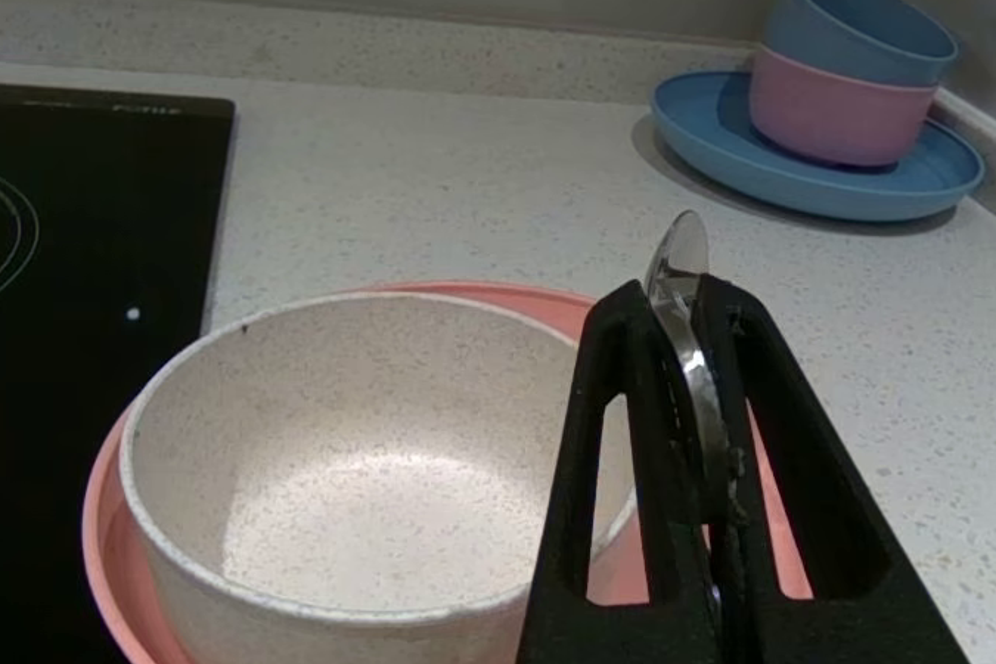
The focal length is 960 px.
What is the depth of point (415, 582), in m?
0.250
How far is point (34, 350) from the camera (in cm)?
31.4
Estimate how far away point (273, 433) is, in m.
0.266
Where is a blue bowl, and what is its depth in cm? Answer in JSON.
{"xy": [838, 46], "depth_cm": 56.2}
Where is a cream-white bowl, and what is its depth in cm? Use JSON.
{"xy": [341, 437], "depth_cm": 28.0}
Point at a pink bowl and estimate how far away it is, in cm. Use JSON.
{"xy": [846, 120], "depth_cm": 58.1}
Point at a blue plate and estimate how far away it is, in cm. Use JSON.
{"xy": [846, 196], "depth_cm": 52.6}
